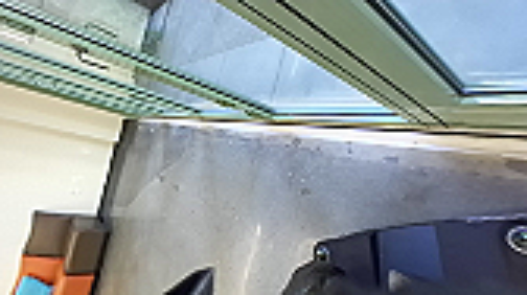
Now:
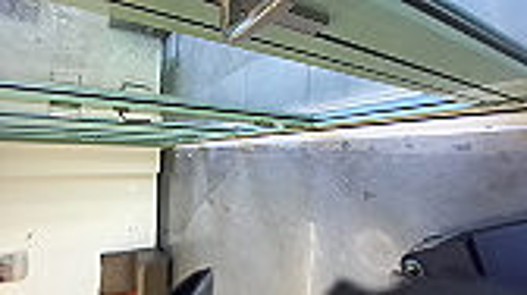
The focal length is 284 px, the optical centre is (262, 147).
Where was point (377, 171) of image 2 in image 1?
[319, 169]
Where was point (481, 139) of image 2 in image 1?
[408, 154]
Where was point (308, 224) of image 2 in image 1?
[247, 211]
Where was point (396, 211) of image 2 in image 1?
[326, 209]
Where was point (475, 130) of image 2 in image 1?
[405, 144]
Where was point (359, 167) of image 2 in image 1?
[303, 164]
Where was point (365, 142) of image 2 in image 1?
[314, 142]
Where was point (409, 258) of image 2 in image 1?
[321, 245]
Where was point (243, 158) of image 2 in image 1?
[201, 140]
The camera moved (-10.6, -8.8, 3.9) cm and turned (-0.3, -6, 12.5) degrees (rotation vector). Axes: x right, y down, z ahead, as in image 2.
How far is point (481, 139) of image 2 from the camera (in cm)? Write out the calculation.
In image 1: (408, 154)
Lens distortion: small
Without the rotation = (408, 154) rotated by (0.3, 6, -12.5) degrees = (445, 116)
Disparity in x = 445 − 481 = -36 px
Pixels from centre = 445 − 262 = 183 px
Depth = (focal length × move right − pixels from centre × move ahead) ÷ disparity = (284 × (-10.6) − 183 × 3.9) ÷ (-36) = (-3010.4 − 713.7) ÷ (-36) = -3724.1 ÷ (-36) = 103.4 cm
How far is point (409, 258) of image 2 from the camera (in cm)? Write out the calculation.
In image 1: (321, 245)
Lens distortion: small
Without the rotation = (321, 245) rotated by (0.3, 6, -12.5) degrees = (373, 228)
Disparity in x = 373 − 409 = -36 px
Pixels from centre = 373 − 262 = 111 px
Depth = (focal length × move right − pixels from centre × move ahead) ÷ disparity = (284 × (-10.6) − 111 × 3.9) ÷ (-36) = (-3010.4 − 432.9) ÷ (-36) = -3443.3 ÷ (-36) = 95.6 cm
